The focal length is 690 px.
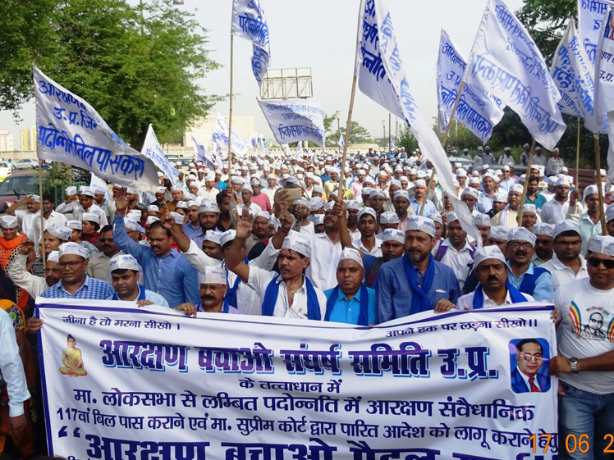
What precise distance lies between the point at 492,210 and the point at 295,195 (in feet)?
15.9

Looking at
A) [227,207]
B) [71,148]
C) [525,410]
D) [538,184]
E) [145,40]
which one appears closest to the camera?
[525,410]

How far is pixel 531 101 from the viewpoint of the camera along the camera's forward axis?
7643 millimetres

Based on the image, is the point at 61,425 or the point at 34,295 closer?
the point at 61,425

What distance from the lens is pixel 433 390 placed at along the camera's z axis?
14.5 feet

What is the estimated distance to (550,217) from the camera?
31.0 ft

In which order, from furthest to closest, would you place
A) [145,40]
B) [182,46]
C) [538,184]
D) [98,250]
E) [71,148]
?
[182,46]
[145,40]
[538,184]
[98,250]
[71,148]

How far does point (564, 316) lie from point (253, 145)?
3684 centimetres

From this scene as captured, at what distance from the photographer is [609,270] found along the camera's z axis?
4.46 meters

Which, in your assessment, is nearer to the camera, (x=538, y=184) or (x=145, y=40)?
(x=538, y=184)

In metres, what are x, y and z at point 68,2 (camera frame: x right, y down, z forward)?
(-6.64, -6.33, 19.24)

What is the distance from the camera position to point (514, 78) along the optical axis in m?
7.74

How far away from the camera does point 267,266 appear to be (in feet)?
21.9

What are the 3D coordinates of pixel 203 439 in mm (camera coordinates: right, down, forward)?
(-673, 1367, 4502)

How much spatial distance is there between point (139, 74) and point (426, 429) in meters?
19.2

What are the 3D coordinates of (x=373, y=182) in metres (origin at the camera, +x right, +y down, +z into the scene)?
(1.51, -1.09, 15.87)

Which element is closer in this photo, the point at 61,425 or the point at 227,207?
the point at 61,425

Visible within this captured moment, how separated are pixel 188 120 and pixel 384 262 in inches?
1048

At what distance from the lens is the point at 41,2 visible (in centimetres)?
1097

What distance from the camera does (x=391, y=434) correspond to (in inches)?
173

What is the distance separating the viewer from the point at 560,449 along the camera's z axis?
4.63 meters

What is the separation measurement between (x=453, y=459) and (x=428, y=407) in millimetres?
347

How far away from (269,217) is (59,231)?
2.41 metres
